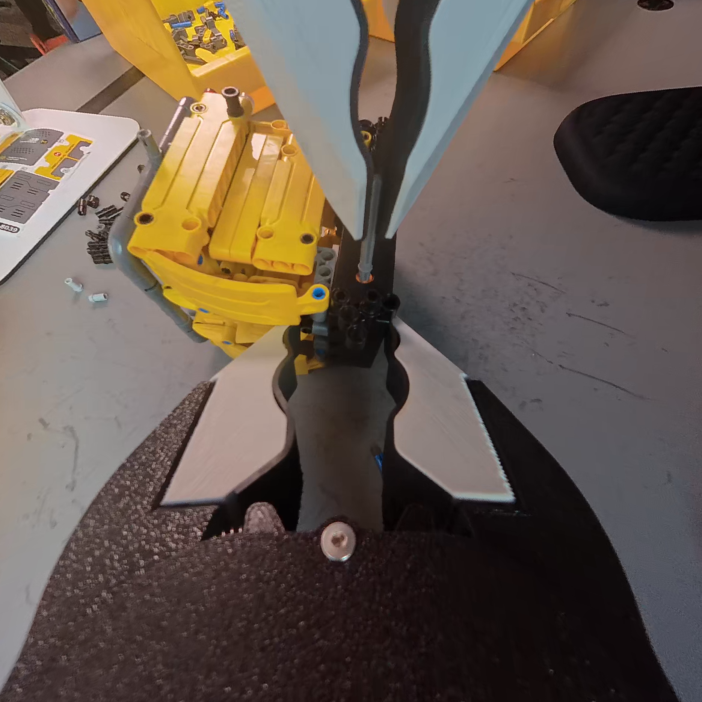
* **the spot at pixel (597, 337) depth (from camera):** 0.180 m
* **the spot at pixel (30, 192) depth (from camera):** 0.254 m
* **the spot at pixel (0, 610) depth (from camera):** 0.137 m
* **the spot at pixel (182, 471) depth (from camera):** 0.067 m
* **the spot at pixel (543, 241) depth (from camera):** 0.212 m
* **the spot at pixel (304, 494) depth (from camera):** 0.152 m
